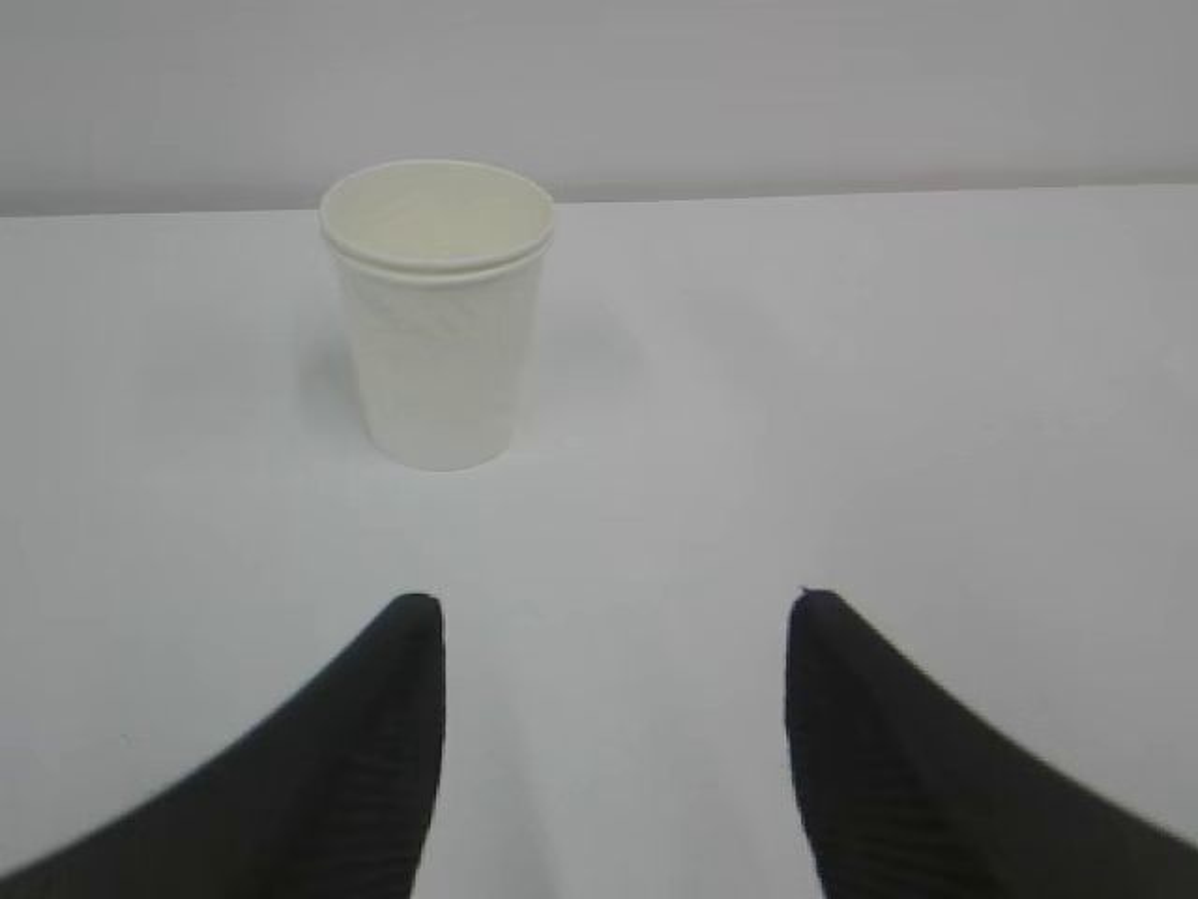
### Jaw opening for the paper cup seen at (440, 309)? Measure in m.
0.058 m

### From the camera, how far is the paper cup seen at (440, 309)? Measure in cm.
26.6 cm

